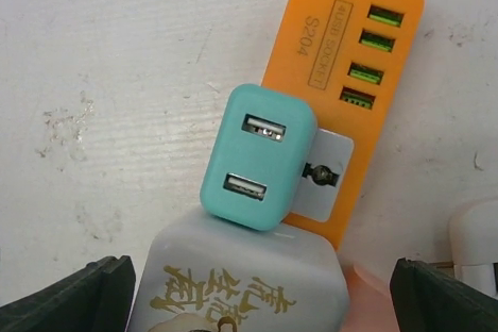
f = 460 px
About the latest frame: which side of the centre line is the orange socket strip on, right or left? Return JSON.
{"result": "right"}
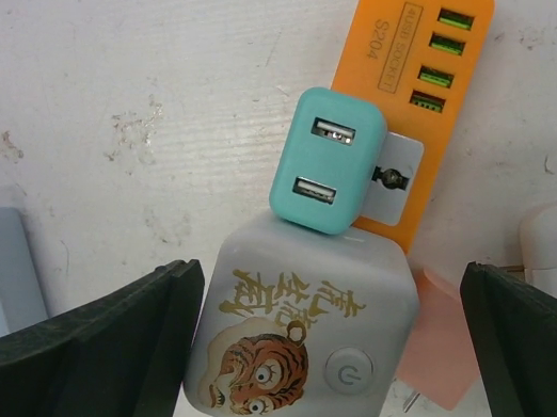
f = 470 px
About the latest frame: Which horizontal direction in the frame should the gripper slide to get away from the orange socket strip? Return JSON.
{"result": "left"}
